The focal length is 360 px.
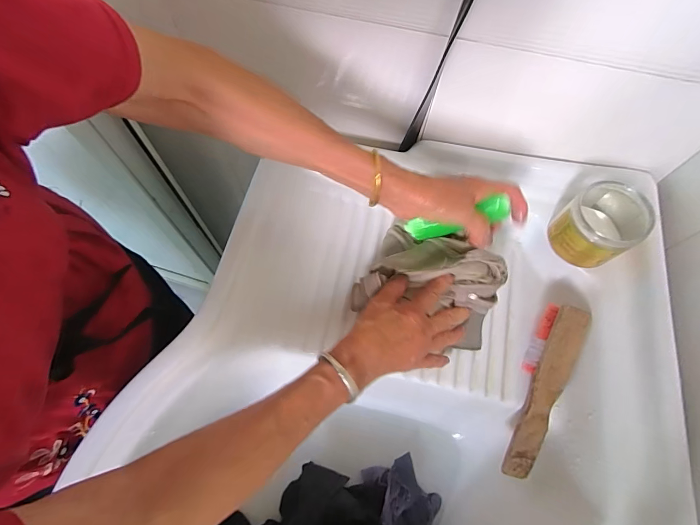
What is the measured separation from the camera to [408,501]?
19.18 inches

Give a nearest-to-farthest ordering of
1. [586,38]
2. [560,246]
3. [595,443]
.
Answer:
[586,38]
[595,443]
[560,246]

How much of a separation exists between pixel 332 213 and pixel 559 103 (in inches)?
11.87

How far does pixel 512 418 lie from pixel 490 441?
0.153ft

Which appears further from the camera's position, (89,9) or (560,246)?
(560,246)

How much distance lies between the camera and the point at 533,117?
43.8 cm

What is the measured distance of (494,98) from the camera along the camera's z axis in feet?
1.417

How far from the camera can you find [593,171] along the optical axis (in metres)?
0.476

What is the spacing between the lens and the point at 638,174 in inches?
18.61

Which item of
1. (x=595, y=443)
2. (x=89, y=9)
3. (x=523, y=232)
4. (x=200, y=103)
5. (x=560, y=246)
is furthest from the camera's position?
(x=523, y=232)

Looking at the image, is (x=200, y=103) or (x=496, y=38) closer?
(x=200, y=103)

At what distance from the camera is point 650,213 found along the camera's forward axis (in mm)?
407

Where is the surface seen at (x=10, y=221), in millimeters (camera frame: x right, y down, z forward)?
(-209, -25, 220)

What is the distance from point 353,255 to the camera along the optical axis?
1.577 feet

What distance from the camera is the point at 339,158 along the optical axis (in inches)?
13.49

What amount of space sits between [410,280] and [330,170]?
0.530 feet

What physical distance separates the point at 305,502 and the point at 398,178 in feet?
1.368

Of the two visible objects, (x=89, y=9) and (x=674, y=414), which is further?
(x=674, y=414)

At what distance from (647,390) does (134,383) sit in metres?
0.539

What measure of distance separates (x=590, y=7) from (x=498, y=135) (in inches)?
6.33

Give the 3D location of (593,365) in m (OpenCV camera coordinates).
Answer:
(0.290, 0.123, 0.426)

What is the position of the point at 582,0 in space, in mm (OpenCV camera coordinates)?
(211, -238, 326)

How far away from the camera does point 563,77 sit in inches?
15.36
